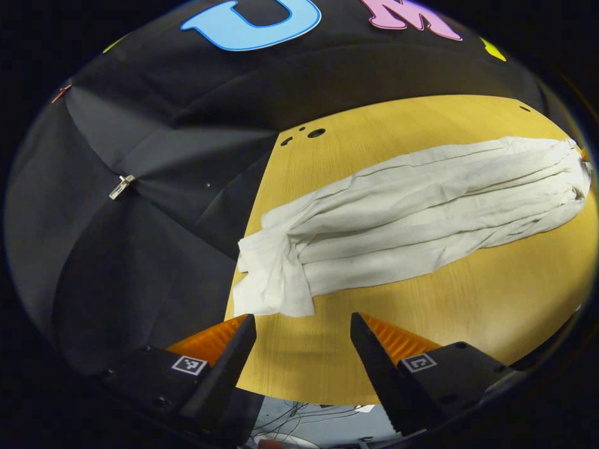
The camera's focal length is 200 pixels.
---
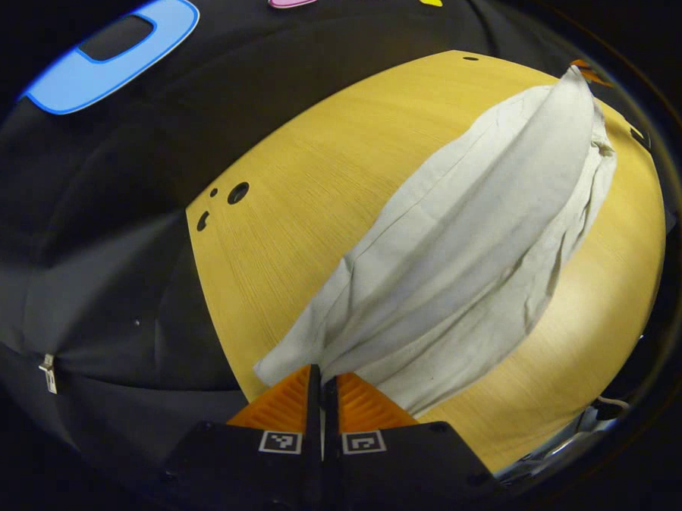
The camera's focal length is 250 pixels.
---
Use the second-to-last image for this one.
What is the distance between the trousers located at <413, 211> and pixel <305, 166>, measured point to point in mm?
approximately 270mm

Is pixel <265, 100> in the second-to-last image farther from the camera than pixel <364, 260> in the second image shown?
yes

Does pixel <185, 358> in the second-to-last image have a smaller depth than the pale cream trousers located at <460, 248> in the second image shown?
yes

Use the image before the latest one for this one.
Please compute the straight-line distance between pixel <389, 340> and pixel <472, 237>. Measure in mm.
approximately 162mm

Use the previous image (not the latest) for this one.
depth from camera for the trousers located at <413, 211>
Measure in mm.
approximately 206mm

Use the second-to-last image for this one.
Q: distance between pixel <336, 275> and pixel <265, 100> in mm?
approximately 566mm

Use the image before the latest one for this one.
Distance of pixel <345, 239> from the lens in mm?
approximately 227mm

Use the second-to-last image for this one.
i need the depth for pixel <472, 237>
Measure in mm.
approximately 155mm

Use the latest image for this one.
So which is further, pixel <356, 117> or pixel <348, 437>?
pixel <356, 117>

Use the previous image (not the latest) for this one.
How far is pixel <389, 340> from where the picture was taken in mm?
approximately 88mm

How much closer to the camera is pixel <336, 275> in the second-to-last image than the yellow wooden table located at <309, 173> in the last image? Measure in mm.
148mm

